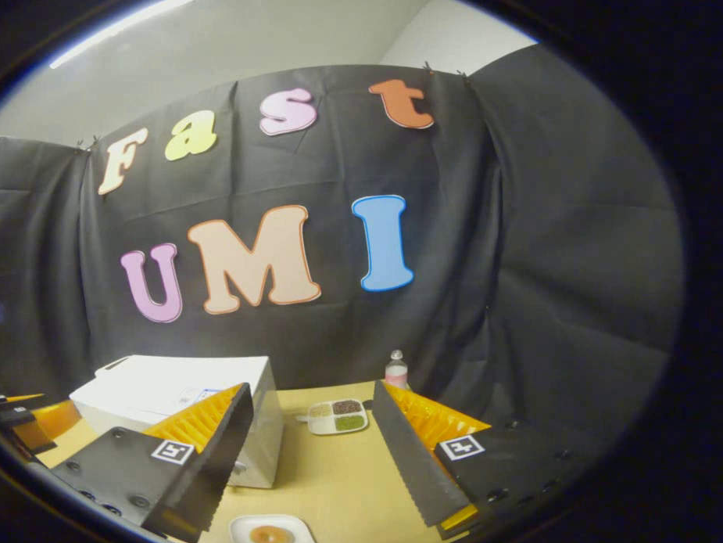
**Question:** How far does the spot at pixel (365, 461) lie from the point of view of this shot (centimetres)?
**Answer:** Approximately 39.5cm

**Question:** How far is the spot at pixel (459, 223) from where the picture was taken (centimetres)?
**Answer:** Approximately 69.6cm

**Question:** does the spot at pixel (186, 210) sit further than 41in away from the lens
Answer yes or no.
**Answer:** No

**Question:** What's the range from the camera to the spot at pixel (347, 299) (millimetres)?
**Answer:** Approximately 700mm

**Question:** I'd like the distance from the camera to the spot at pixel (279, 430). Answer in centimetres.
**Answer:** Approximately 46.1cm

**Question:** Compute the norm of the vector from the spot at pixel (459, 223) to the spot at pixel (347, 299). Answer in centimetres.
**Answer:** Approximately 42.0cm

